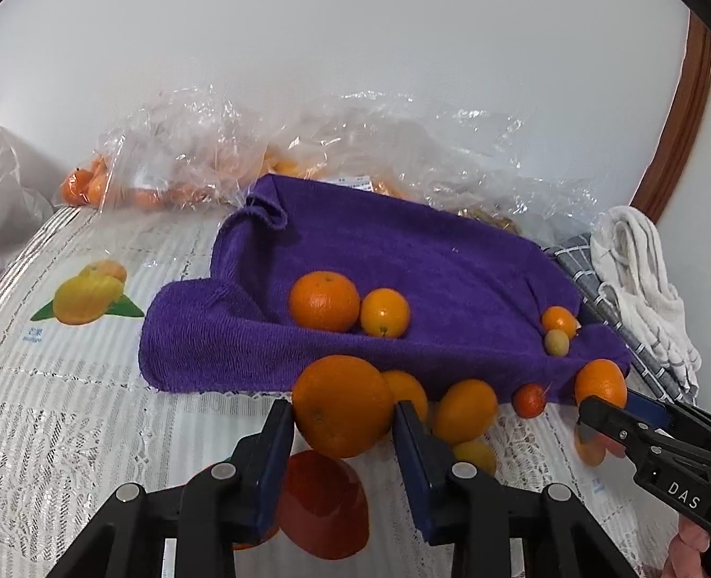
Compare the depth of the spot at <186, 461> and the spot at <570, 319>; which is closer to the camera?
spot at <186, 461>
Please determine how far apart the spot at <90, 366> and the spot at <133, 342> are. (in inches) Digits only.
1.2
Farther one, the spot at <133, 342> or the spot at <90, 366>?
spot at <133, 342>
The spot at <301, 198> — depth (inches)? Digits only.
11.7
Distance of the spot at <101, 203> from the lens (inches)? Digits only.
9.4
How far does the spot at <221, 296> lie from the point of view of this shot (inches)? Digits only.
5.6
For the log: distance between the spot at <101, 203> and the spot at <221, 296> (inches)? Digits only.
8.9
